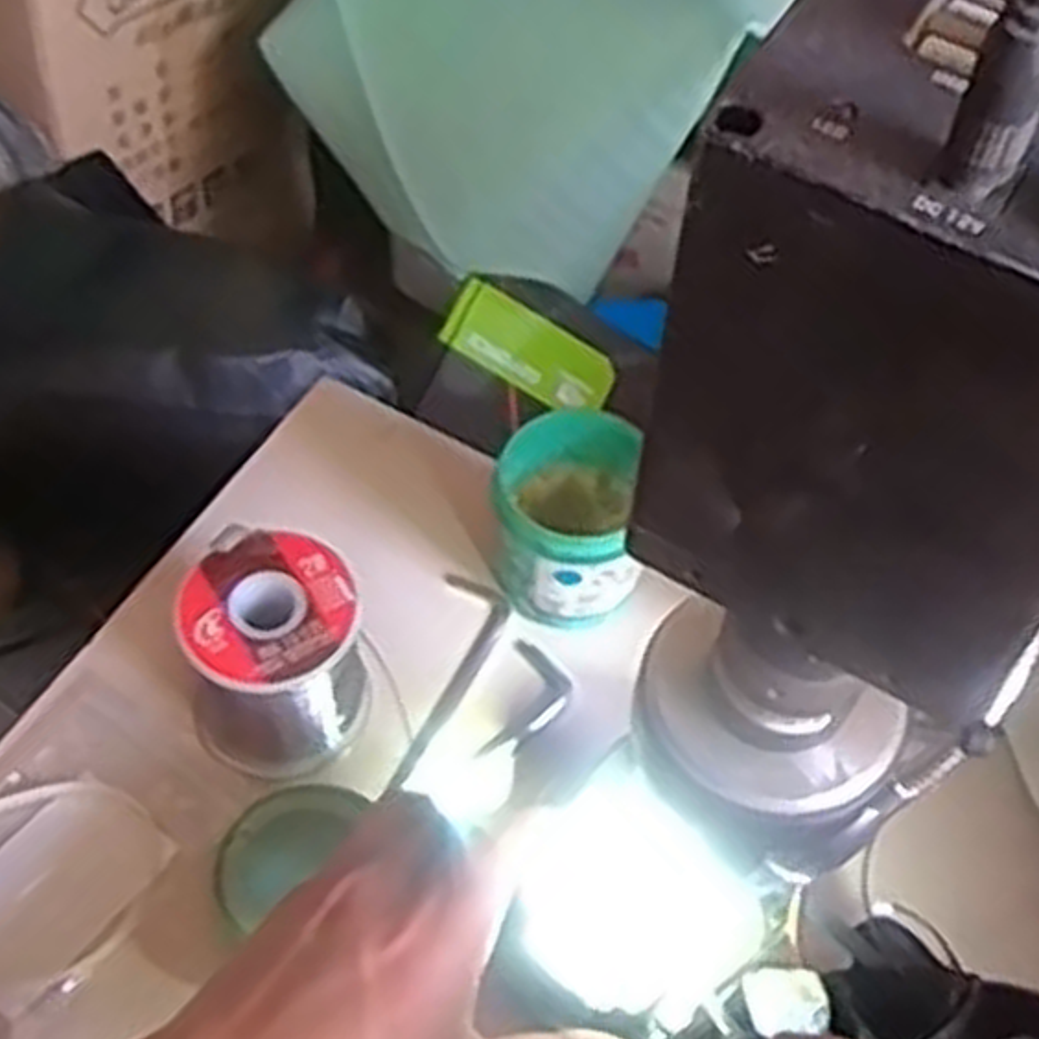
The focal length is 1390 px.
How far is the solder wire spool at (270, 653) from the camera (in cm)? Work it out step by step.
Opposite edges: (273, 529), (273, 779)
Physical size ≈ 9.2 cm
Size in the image = 779 - 529 = 250 px
Distance from the camera = focal length · physical size / size in the image = 1390 · 9.2 / 250 = 51.2 cm
